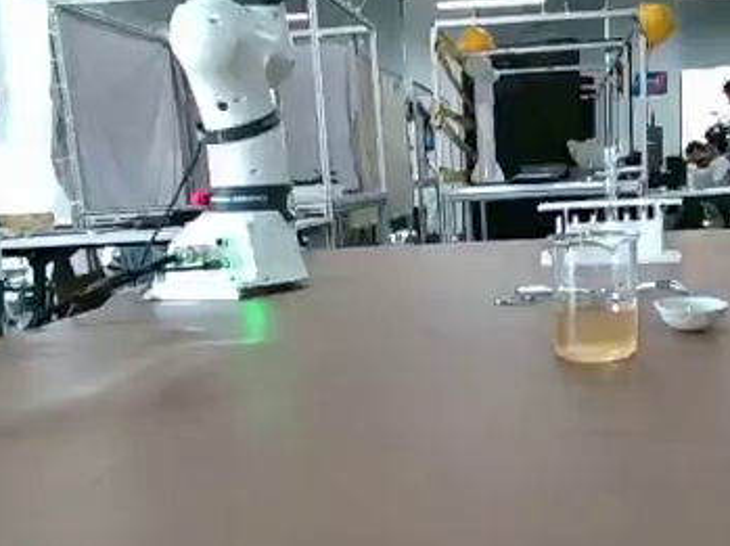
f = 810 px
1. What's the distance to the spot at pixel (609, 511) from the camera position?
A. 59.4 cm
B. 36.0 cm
B. 36.0 cm
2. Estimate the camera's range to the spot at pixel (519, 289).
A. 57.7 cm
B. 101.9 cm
B. 101.9 cm
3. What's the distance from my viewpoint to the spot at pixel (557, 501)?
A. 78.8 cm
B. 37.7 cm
B. 37.7 cm
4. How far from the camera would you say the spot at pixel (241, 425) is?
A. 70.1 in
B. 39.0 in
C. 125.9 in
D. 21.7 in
D. 21.7 in
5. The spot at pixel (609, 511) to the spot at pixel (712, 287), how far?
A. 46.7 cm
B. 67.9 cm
B. 67.9 cm
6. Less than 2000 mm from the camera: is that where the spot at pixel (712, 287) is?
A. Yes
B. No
A. Yes
